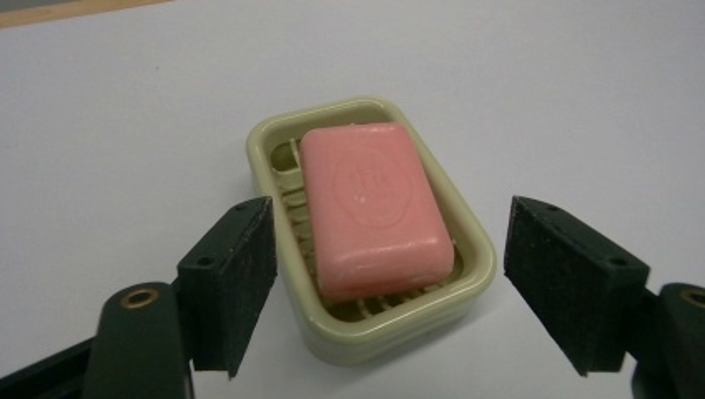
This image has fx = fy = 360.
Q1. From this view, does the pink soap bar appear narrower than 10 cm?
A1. Yes.

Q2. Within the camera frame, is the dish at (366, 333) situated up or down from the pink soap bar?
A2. Down.

